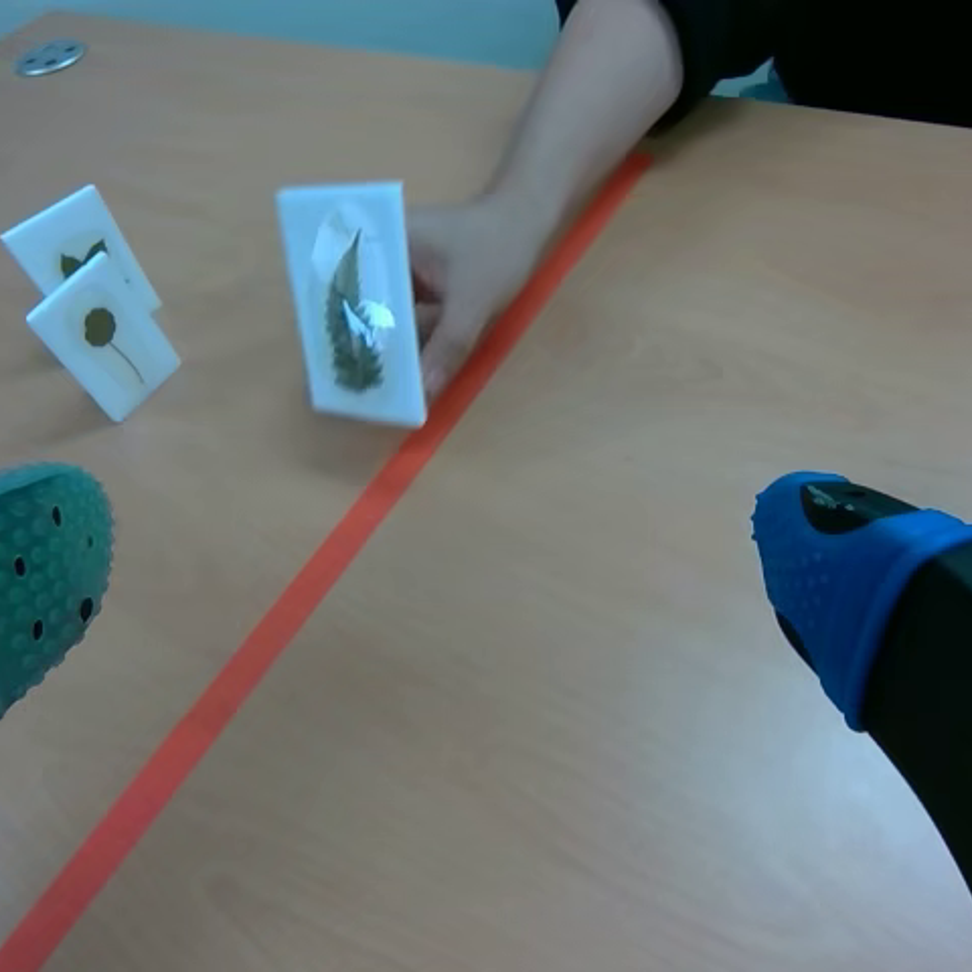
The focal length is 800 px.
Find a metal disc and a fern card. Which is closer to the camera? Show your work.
Metal disc: pixel (47, 57), depth ≈ 86.2 cm
Fern card: pixel (349, 304), depth ≈ 37.9 cm
Depths: 37.9 < 86.2
Answer: fern card
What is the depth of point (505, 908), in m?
0.29
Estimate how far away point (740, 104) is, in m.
0.61
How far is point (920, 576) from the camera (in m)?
0.08
